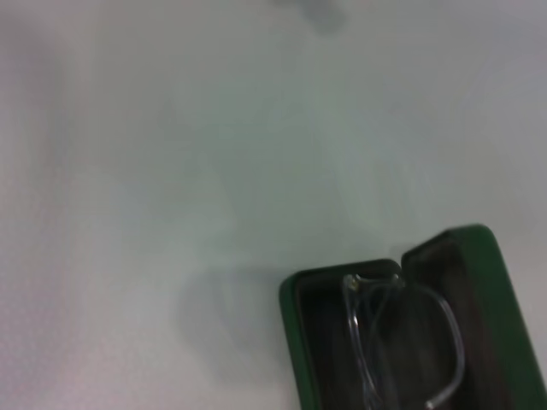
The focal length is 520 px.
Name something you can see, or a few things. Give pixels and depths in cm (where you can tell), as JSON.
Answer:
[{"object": "case", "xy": [292, 342], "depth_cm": 24.6}, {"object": "clear glasses", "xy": [450, 342]}]

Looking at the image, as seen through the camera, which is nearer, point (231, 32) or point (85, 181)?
point (85, 181)

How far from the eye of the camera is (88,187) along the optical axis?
0.24m

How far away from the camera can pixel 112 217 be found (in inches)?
9.43

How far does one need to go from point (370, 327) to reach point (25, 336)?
6.09 inches

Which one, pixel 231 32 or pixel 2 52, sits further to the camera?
pixel 231 32

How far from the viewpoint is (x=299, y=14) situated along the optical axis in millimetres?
328

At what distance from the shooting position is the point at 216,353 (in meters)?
0.24

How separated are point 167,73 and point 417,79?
0.17 metres

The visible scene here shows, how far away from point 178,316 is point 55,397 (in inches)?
2.29

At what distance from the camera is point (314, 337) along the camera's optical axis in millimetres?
246

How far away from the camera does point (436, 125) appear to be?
1.138ft

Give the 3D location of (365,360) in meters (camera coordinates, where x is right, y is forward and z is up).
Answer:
(0.042, 0.251, -0.074)

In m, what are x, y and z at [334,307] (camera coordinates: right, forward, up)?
(0.027, 0.256, -0.050)

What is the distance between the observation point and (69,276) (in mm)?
224

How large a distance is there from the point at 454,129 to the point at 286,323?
0.19m

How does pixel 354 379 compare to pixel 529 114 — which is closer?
pixel 354 379

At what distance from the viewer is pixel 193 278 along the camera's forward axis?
247 millimetres
